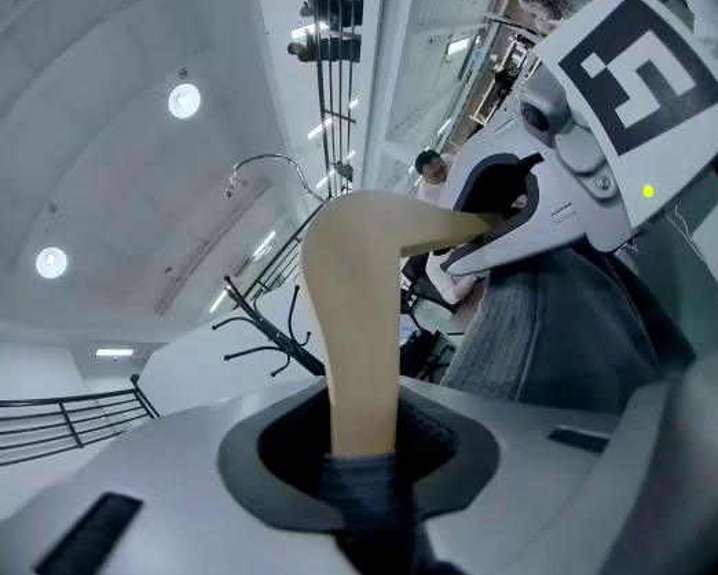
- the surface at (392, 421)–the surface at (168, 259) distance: 623.9 centimetres.
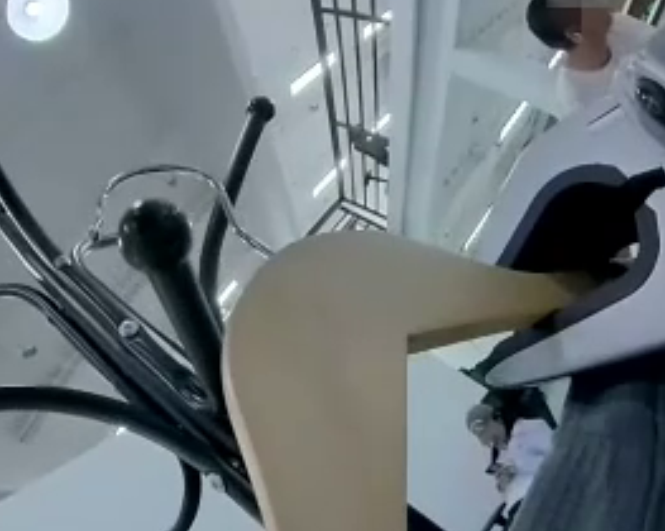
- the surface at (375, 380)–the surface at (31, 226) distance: 32.1 centimetres.
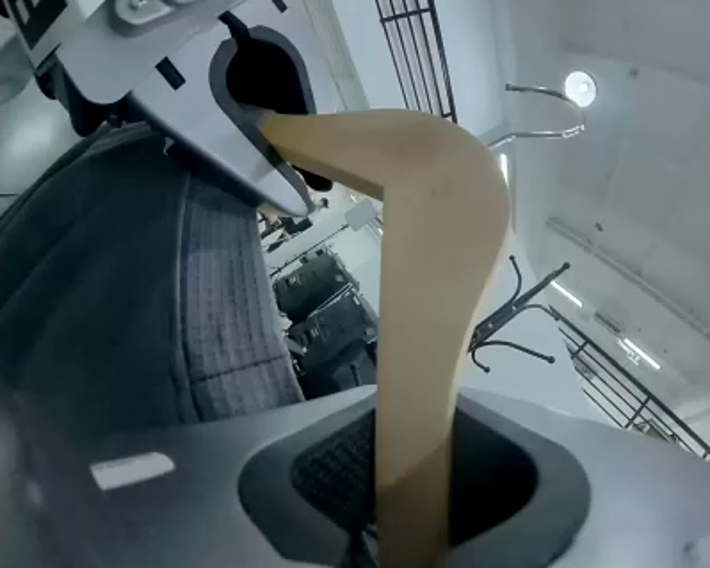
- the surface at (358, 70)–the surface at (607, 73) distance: 373.7 centimetres.
